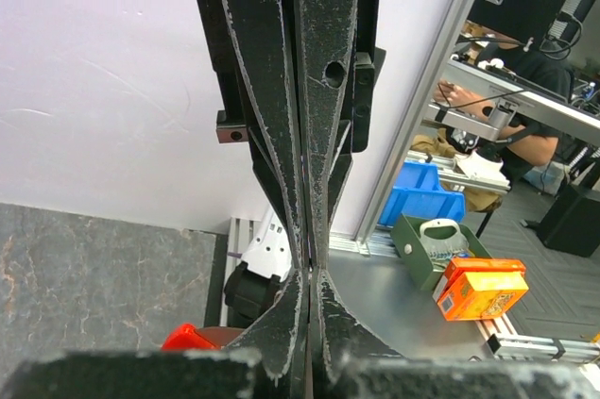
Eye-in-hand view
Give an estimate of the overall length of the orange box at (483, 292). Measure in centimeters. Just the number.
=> 15.2
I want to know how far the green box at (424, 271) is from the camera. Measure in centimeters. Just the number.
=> 83.6
